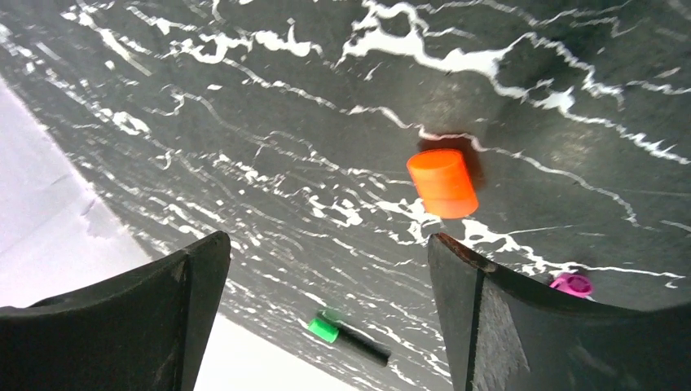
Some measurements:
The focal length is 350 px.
The actual distance between the purple cap at (569, 283) and the orange cap at (437, 170) is close to 10 centimeters.
